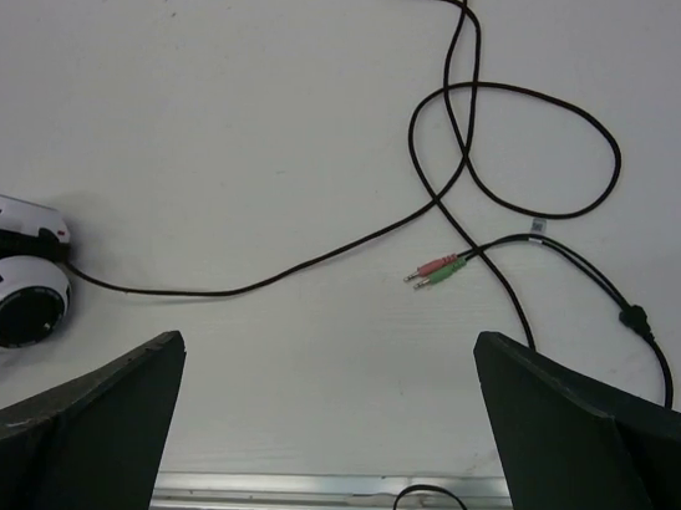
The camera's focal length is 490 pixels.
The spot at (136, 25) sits 22.8 inches from the camera.
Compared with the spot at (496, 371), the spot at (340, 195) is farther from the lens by 13.0 inches.
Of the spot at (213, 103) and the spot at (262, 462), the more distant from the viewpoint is the spot at (213, 103).
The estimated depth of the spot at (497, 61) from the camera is 18.0 inches.
